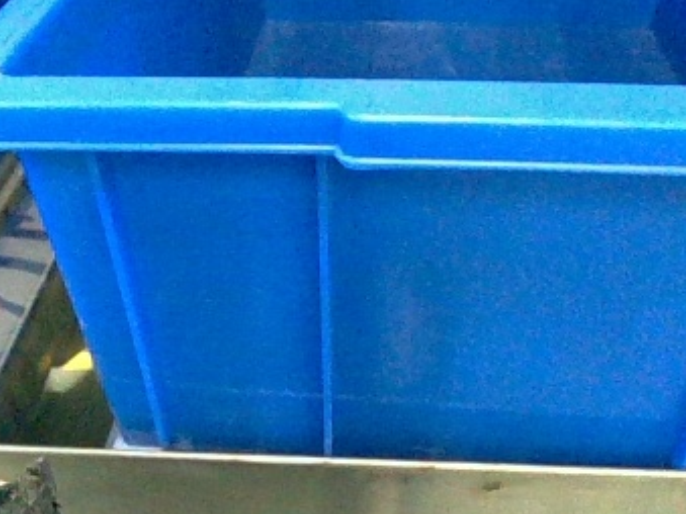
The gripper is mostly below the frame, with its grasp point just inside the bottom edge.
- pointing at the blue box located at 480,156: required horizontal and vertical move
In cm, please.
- Jog 3.3 cm to the right and 0.5 cm up.
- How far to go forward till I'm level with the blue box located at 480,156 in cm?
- About 12.2 cm along the axis.
